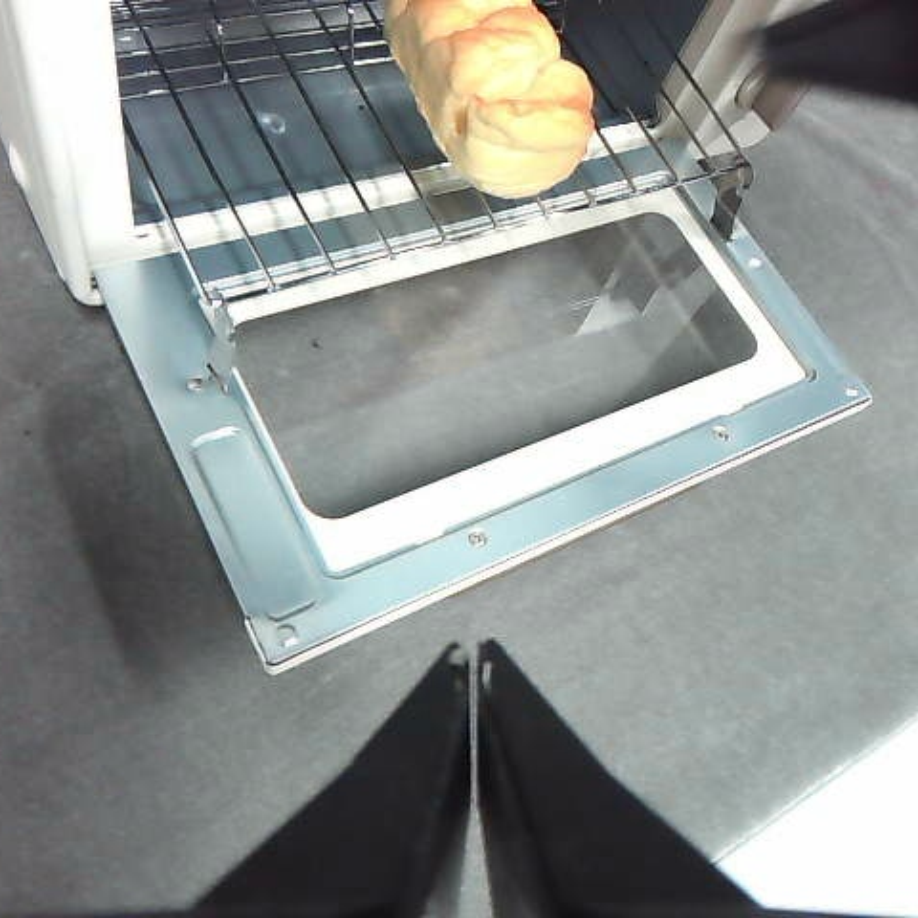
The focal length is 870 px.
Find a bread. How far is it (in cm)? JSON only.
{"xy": [496, 75], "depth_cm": 30.4}
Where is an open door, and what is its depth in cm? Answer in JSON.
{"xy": [536, 515], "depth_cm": 32.1}
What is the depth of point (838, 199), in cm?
52.2
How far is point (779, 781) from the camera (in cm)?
34.5
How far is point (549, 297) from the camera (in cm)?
42.6
